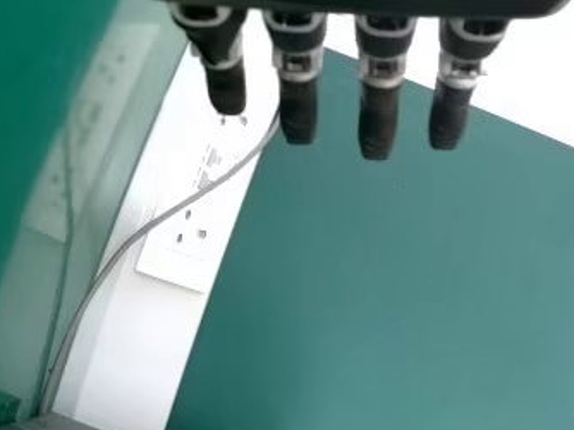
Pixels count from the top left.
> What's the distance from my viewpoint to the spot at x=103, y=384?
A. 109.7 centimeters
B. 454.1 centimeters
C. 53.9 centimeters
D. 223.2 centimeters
C
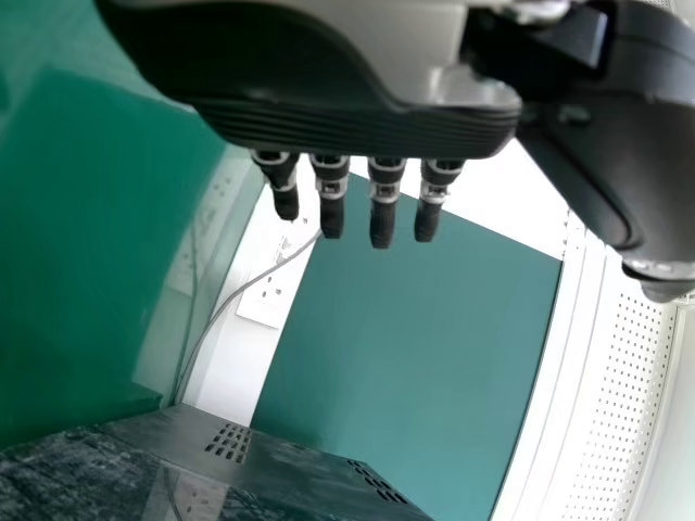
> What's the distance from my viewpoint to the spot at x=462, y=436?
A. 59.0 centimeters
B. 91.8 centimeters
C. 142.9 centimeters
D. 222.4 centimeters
A
